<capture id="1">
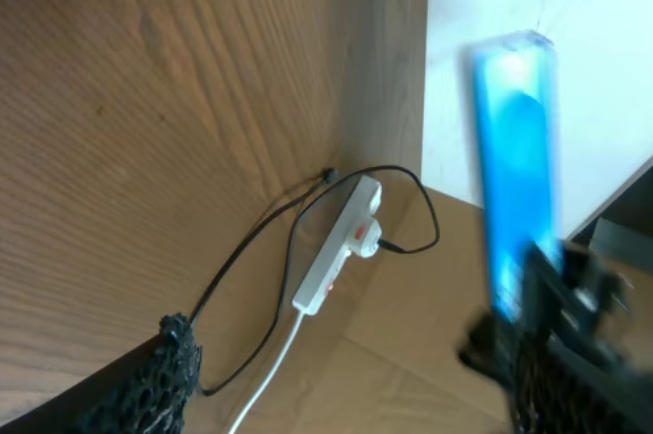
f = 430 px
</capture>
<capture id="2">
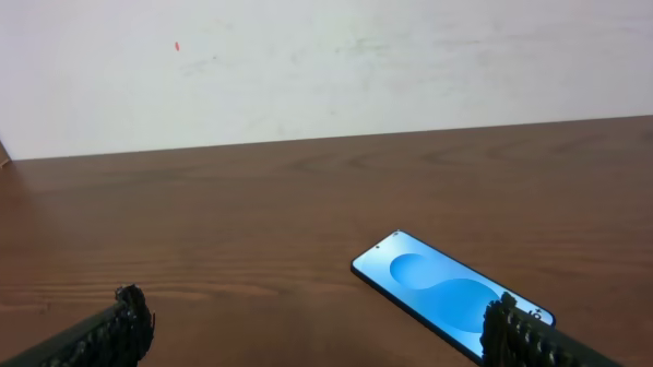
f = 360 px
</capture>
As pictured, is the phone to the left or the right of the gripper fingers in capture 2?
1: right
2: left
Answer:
1
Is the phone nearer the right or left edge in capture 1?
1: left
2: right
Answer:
2
